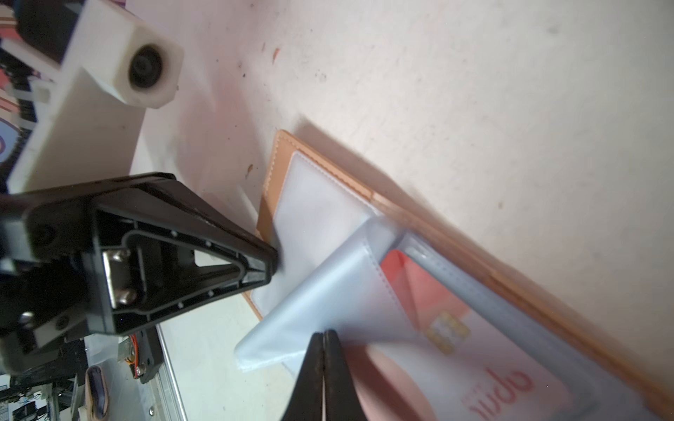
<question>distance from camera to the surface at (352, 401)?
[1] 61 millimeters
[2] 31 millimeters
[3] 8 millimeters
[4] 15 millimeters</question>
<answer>1</answer>
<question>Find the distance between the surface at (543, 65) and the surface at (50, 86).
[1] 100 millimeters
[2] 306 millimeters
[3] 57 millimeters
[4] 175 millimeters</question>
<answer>4</answer>
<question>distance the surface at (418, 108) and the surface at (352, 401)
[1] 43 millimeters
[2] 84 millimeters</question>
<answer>2</answer>
